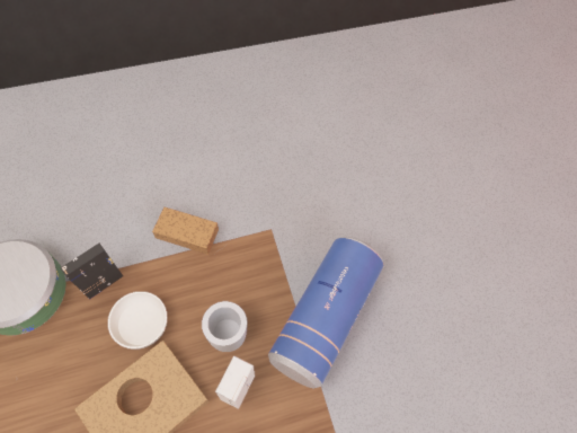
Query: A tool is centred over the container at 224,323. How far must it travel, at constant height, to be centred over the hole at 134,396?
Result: 95 millimetres
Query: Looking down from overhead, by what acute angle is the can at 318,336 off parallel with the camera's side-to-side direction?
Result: 60 deg
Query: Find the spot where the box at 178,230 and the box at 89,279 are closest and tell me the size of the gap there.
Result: 47 millimetres
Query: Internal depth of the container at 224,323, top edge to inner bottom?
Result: 34 millimetres
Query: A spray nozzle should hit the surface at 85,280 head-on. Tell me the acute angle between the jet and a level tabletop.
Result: 0 deg
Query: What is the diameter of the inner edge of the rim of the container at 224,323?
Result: 29 millimetres
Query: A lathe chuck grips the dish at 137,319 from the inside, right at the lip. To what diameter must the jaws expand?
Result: 50 millimetres
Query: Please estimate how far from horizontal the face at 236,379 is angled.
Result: 0 deg
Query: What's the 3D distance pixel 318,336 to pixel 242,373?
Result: 70 millimetres
